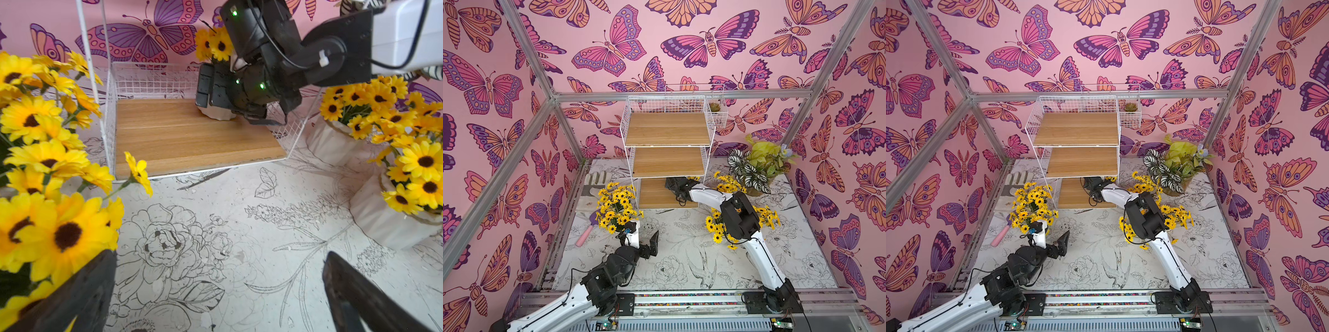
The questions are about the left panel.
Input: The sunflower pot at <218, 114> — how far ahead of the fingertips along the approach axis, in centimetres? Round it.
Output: Something like 32 centimetres.
